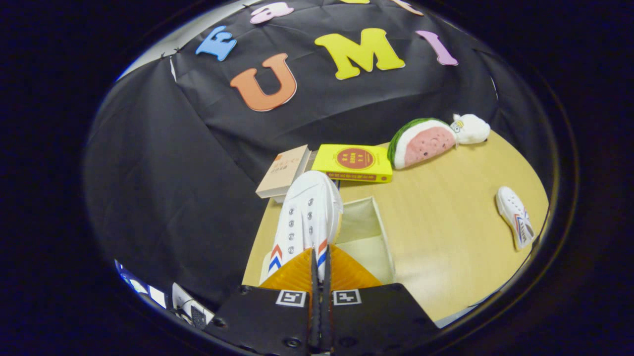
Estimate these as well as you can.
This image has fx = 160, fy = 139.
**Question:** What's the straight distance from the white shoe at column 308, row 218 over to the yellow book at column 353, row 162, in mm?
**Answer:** roughly 392 mm

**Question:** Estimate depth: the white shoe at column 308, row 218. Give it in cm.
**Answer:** roughly 15.9 cm

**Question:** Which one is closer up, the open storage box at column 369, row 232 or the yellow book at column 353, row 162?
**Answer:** the open storage box

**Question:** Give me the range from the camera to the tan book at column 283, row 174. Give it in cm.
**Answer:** roughly 55.1 cm

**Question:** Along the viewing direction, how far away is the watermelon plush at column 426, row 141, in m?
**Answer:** roughly 0.432 m

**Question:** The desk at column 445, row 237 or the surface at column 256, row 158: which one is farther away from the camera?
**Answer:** the surface at column 256, row 158

